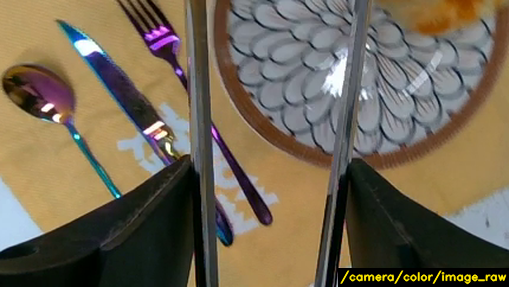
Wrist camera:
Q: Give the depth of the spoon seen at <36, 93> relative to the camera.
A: About 32.1 centimeters.
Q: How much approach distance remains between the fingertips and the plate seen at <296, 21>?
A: About 18.1 centimeters.
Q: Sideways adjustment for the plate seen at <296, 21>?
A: Right 0.8 centimeters.
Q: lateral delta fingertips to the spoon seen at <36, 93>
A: Left 17.3 centimeters.
